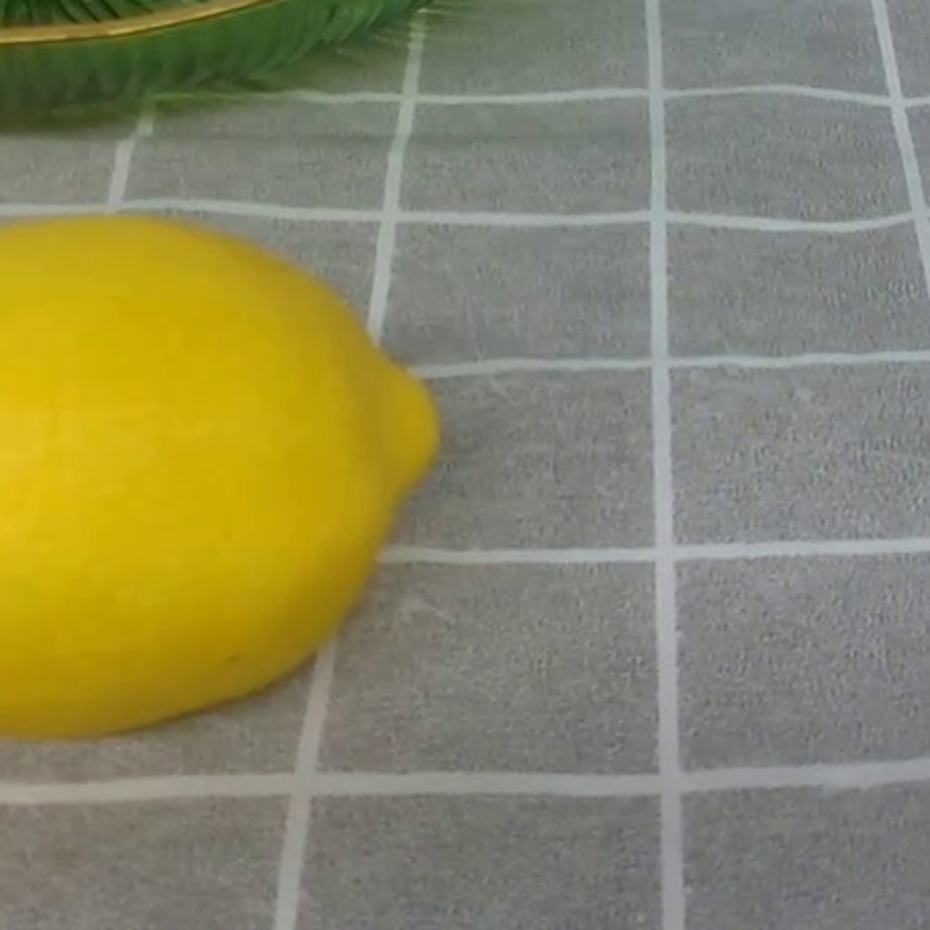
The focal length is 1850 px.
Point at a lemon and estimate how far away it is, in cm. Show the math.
Pixel: (54, 465)
Endpoints: (57, 219), (57, 736)
Size in pixels = 736 - 219 = 517 px
True size: about 6.4 cm
Distance = focal length * true size / size in pixels = 1850 * 6.4 / 517 = 22.9 cm
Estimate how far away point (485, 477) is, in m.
0.282
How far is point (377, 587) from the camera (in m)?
0.265
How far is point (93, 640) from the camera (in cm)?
21.8
